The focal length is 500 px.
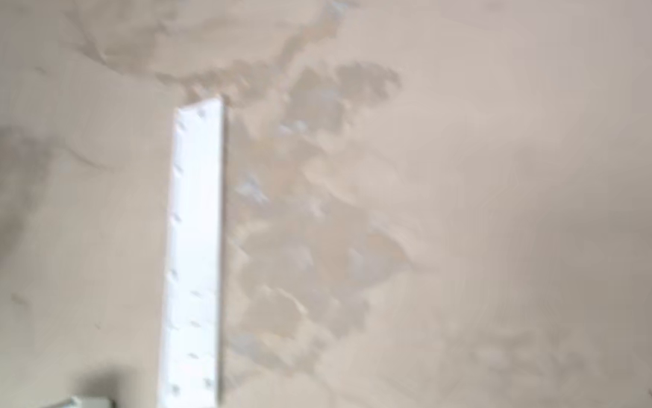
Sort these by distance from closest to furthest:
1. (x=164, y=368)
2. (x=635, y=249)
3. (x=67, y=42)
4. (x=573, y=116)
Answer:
(x=635, y=249) → (x=573, y=116) → (x=164, y=368) → (x=67, y=42)

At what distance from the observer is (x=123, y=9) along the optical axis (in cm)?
35.3

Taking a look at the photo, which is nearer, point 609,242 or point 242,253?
point 609,242

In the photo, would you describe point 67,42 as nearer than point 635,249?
No

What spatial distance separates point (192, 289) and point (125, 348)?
4.3 centimetres

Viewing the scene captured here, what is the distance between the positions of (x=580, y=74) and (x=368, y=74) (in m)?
0.10

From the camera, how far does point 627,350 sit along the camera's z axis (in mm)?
168

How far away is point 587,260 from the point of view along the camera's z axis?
0.602ft

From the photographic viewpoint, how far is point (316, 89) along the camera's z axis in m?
0.27

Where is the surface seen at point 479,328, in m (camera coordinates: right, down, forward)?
(0.061, 0.046, 0.191)

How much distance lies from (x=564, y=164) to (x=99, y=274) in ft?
0.77

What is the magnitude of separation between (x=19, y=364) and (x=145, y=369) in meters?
0.08

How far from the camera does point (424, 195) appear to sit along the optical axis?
0.722ft

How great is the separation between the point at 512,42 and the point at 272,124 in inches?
4.90

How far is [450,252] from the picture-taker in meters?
0.21

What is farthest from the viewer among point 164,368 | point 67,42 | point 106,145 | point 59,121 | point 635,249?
point 67,42

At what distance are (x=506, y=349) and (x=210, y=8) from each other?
252mm

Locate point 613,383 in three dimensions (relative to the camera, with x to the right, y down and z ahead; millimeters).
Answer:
(102, 60, 166)

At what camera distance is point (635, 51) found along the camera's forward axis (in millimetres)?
204

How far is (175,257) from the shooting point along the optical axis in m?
0.26

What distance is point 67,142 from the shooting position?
32.8 centimetres

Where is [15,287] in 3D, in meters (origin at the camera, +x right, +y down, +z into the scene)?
(-0.169, 0.044, 0.301)

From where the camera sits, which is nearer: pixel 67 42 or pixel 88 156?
pixel 88 156
